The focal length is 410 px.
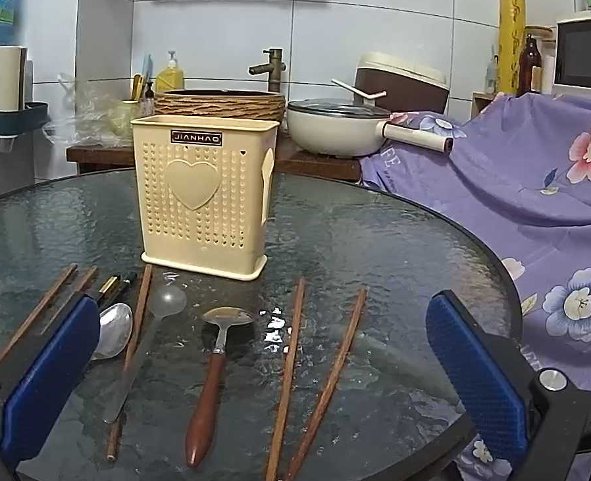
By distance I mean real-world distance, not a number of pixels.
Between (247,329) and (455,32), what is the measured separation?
1.397m

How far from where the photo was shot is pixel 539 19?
1.093m

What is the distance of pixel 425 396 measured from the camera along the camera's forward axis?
27.3 centimetres

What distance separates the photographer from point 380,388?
11.13 inches

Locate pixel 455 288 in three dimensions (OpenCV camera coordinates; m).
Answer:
(0.177, 0.058, 0.427)

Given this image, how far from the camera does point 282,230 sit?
1.834 ft

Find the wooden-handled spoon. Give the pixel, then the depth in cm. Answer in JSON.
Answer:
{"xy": [214, 379], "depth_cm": 26.1}

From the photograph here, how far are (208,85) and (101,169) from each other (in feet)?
1.789

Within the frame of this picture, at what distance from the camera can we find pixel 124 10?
1.159m

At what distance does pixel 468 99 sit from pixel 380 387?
54.47 inches

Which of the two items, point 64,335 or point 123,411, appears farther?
point 123,411

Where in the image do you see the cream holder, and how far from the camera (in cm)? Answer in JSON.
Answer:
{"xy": [205, 199], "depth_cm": 39.1}

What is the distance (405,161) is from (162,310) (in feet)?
2.561

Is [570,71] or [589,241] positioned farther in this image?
[570,71]

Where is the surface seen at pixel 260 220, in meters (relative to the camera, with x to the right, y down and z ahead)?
(-0.036, -0.020, 0.410)

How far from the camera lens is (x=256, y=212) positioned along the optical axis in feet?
1.308

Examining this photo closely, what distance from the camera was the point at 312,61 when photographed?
4.337 ft

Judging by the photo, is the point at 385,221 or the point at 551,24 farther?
the point at 551,24

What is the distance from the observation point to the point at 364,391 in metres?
0.280
